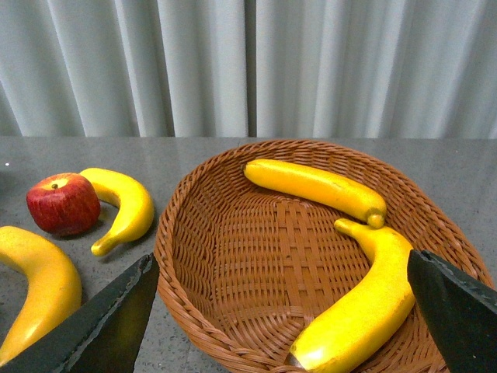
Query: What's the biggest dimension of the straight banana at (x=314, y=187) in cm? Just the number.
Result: 17.5
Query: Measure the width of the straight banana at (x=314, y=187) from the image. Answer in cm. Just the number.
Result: 4.0
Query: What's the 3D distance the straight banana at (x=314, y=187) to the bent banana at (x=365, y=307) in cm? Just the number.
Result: 18.2
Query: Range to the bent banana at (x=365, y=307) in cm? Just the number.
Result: 21.2
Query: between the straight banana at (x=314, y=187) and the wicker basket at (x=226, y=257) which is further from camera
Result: straight banana
